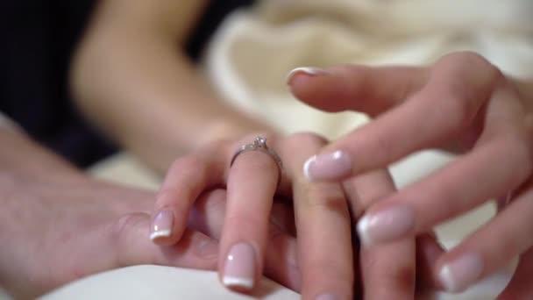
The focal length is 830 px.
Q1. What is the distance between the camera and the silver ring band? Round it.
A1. 10 inches

